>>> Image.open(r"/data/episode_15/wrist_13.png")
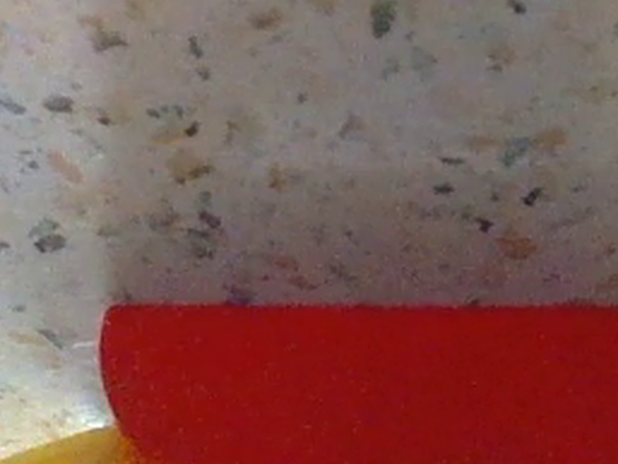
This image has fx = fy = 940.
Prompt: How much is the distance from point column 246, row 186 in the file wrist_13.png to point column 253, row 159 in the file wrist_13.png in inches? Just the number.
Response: 0.1

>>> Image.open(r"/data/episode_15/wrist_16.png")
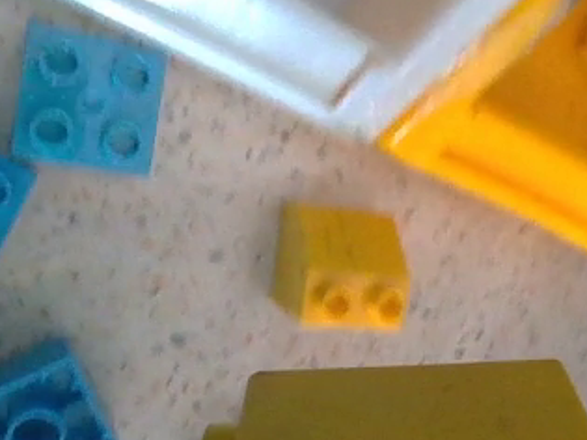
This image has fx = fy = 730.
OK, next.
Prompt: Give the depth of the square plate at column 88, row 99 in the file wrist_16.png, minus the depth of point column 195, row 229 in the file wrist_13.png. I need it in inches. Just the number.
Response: 4.1

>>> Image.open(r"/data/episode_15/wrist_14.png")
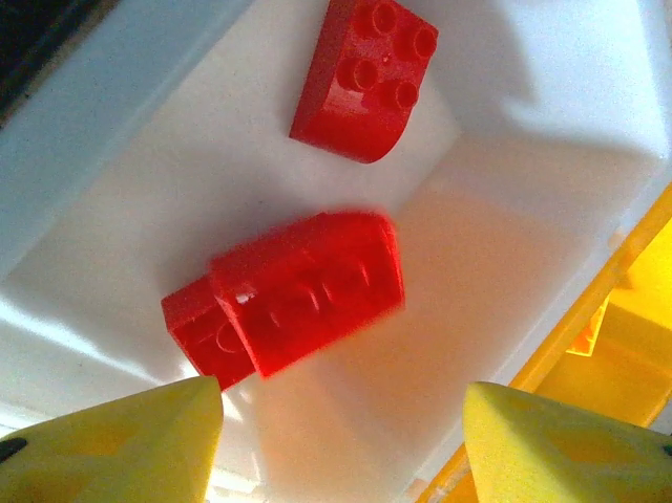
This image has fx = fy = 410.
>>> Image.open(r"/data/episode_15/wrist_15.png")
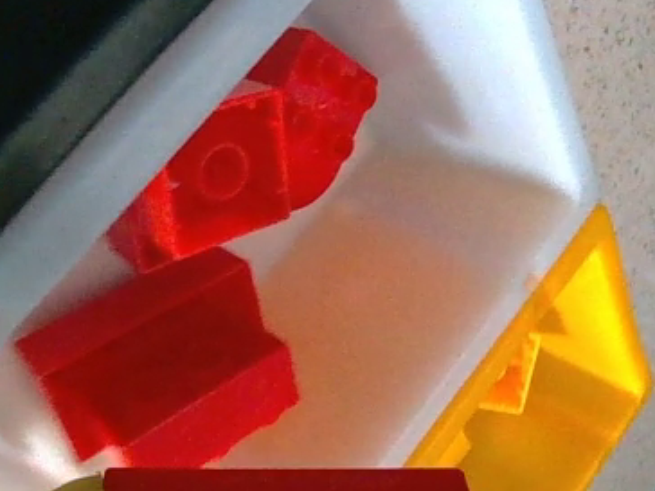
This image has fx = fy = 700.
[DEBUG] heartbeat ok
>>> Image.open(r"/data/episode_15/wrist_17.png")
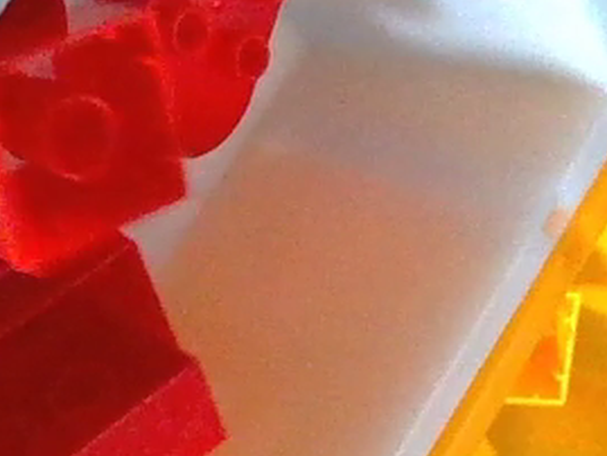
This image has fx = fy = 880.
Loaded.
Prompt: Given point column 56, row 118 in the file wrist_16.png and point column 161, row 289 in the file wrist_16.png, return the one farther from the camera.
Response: point column 161, row 289 in the file wrist_16.png

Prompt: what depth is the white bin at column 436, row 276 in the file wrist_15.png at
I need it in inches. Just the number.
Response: 8.0

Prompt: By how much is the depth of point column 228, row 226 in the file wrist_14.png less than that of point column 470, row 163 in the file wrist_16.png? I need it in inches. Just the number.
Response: 2.4

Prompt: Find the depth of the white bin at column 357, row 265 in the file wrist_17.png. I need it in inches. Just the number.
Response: 7.0

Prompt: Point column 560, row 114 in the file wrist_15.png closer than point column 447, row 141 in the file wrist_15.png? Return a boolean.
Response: true

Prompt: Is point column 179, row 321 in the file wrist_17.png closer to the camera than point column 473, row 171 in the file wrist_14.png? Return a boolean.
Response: false

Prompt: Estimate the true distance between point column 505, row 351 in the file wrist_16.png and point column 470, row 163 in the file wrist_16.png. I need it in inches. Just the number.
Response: 3.4

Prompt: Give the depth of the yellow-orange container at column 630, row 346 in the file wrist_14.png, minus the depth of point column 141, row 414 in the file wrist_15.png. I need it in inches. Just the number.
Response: 1.4

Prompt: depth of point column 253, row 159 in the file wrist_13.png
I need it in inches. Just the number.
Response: 2.8

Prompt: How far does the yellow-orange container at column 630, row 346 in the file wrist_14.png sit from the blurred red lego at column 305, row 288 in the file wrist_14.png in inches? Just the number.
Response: 6.8

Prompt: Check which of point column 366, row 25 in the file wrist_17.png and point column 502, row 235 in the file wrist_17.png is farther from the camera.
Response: point column 366, row 25 in the file wrist_17.png

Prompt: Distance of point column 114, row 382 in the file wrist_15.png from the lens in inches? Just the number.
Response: 6.7

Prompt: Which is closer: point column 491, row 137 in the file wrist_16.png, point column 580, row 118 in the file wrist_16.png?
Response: point column 491, row 137 in the file wrist_16.png

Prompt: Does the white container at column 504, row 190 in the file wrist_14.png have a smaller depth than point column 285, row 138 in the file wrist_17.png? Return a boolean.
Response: true

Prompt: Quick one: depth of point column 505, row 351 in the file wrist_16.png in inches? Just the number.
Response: 10.0

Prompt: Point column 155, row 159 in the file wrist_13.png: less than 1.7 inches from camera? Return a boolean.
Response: false

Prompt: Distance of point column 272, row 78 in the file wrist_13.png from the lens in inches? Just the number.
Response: 2.6

